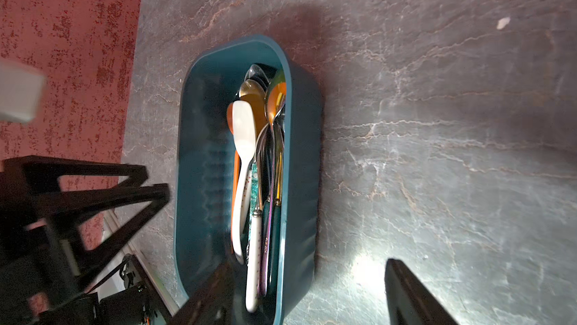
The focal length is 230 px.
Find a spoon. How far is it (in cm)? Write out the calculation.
Position in the image: (242, 112)
Opposite edges: (242, 263), (244, 101)
Size in pixels = √((244 − 242)² + (263 − 101)²) = 162 px
Real size ≈ 18.0 cm
Depth = focal length × real size / size in pixels = 230 × 18.0 / 162 = 25.6 cm
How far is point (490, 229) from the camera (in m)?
0.153
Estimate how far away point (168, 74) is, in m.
0.429
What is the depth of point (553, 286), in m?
0.135
